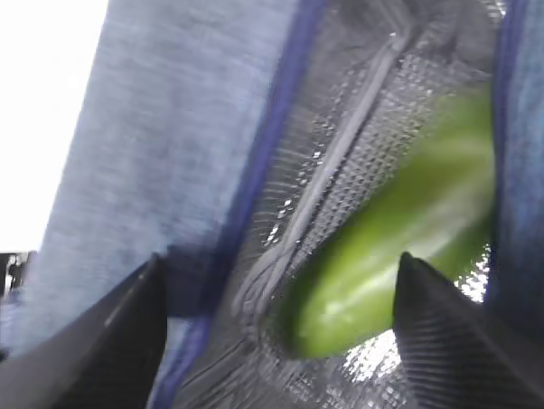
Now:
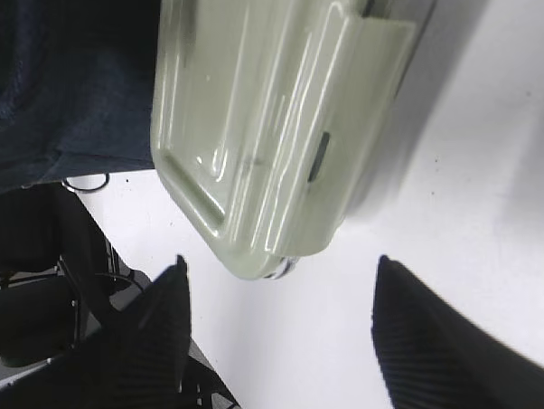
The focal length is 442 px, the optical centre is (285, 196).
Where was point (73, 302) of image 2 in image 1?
out of view
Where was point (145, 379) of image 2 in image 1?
on the gripper
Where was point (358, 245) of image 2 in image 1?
out of view
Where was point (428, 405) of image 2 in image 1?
on the gripper
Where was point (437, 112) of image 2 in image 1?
out of view
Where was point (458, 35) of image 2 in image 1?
out of view
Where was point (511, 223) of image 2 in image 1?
out of view
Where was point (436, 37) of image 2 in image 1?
out of view
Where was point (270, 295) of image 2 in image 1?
out of view
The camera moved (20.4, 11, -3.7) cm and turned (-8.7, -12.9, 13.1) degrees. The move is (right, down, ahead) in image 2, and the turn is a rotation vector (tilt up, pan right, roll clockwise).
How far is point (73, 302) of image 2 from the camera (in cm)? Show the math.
Same point in image 1: out of view, so can't triangulate
Estimated depth: about 53.8 cm
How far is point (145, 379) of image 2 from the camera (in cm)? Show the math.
Same point in image 1: it moves with the camera, so can't triangulate
Estimated depth: about 8.5 cm
